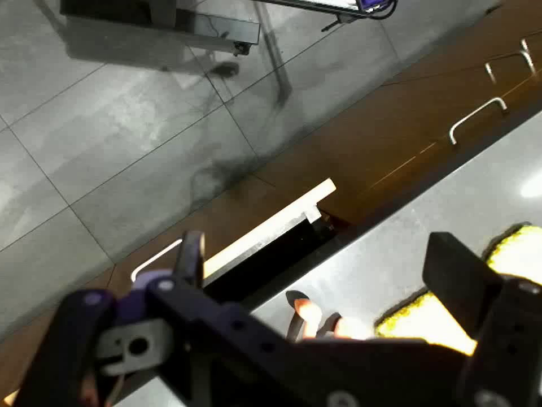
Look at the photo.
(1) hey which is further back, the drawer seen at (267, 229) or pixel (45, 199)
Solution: Checking the drawer seen at (267, 229) against pixel (45, 199), the farther from the camera turns out to be pixel (45, 199).
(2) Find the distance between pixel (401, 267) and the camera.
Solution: From where the picture was taken, pixel (401, 267) is about 55.6 centimetres away.
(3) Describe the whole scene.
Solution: A grey counter with yellow-edged, brightly lit items and a couple of small pinkish-orange objects on it sits above brown drawer fronts with pale handles. One drawer is open, and beyond it is a grey tiled floor with part of some dark equipment at the top. Dark gripper parts fill much of the bottom of the view.
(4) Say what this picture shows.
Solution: A wrist-level view past a dark gripper shows a grey countertop above brown drawers, one of them pulled open, next to a grey tiled floor.
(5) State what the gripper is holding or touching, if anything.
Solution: Nothing that can be clearly seen.
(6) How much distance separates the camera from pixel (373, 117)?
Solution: Relative to the camera, pixel (373, 117) sits at a depth of 111.6 centimetres.
